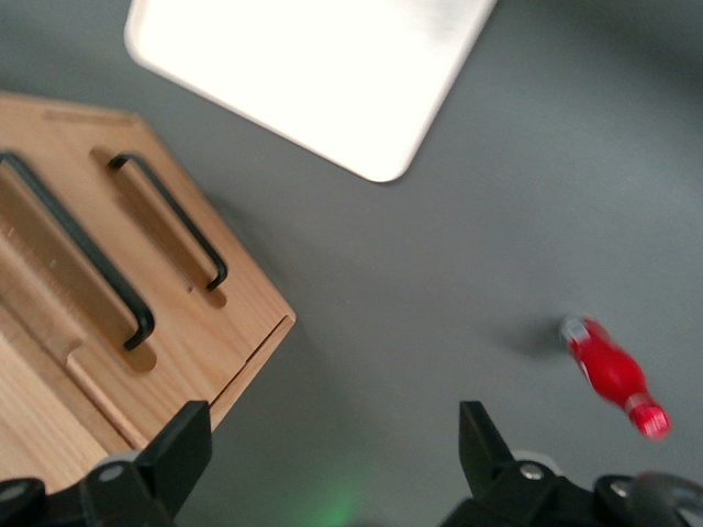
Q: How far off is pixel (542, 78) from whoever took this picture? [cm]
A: 47.5cm
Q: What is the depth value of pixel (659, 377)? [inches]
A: 21.6in
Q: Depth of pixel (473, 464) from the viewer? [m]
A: 0.115m
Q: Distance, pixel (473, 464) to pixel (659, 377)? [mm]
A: 574mm
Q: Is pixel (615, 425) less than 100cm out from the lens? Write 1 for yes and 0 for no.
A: 1
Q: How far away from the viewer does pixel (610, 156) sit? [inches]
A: 19.1in
